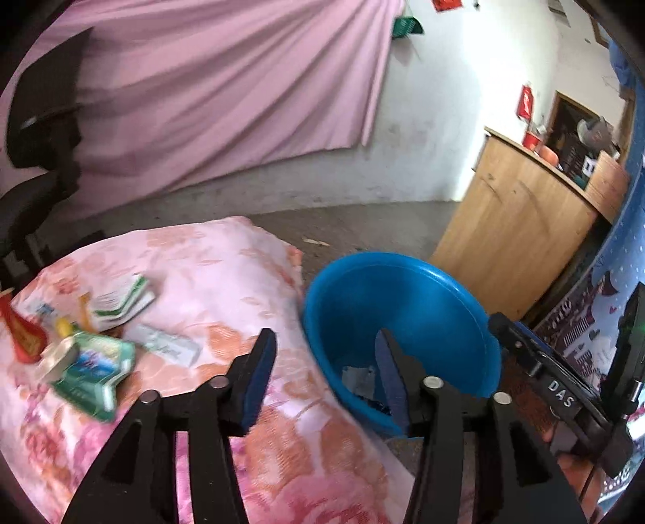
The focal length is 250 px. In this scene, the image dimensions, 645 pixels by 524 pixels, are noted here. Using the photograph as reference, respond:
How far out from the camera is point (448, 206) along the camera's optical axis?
1.849 metres

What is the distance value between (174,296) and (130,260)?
3.49 inches

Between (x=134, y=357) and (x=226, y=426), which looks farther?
(x=134, y=357)

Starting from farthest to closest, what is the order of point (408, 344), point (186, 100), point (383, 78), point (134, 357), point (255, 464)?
1. point (383, 78)
2. point (186, 100)
3. point (408, 344)
4. point (134, 357)
5. point (255, 464)

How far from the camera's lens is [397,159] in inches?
53.01

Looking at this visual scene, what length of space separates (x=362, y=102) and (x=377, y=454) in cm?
119.2

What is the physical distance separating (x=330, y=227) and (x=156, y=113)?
957 mm

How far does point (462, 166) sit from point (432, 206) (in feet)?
1.567

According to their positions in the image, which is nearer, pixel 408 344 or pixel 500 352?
pixel 500 352

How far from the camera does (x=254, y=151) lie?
892 millimetres

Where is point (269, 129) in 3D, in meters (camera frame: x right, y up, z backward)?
(-0.213, 0.564, -0.852)

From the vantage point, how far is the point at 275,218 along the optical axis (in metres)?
1.195

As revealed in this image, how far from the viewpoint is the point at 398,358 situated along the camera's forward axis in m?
0.088

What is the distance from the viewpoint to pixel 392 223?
1396 mm

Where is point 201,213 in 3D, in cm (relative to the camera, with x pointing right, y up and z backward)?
(-56.2, 26.8, -102.4)

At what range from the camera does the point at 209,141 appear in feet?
2.518

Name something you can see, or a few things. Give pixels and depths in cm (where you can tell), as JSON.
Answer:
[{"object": "blue patterned fabric", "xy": [597, 323]}, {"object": "black office chair", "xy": [40, 153]}, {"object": "blue plastic basin", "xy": [423, 306], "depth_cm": 38.2}, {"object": "red pouch", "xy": [22, 335]}, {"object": "pink curtain", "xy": [210, 93], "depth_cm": 64.7}, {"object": "pale flat box", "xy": [167, 343], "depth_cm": 16.4}]

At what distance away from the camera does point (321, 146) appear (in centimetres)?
102.2
